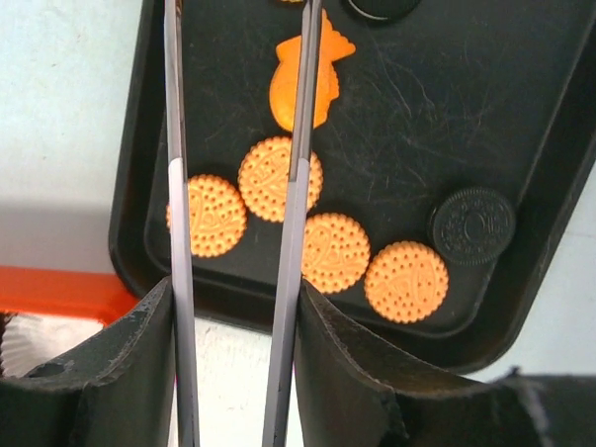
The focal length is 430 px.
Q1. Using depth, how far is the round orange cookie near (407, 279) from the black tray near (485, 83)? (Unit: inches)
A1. Straight line: 4.5 in.

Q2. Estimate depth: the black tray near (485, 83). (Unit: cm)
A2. 22.9 cm, roughly.

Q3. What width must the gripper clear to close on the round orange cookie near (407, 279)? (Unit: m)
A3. About 0.047 m.

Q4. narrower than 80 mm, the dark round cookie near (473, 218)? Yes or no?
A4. yes

